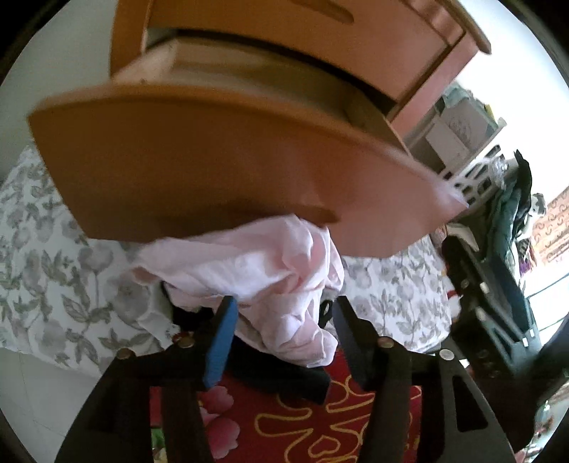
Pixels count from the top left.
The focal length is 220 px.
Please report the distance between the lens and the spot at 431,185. 5.8 inches
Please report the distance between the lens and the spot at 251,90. 11.0 inches
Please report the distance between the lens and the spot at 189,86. 3.0 inches
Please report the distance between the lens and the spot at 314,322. 5.5 inches
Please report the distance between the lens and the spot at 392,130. 10.4 inches
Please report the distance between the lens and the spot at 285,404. 4.6 inches
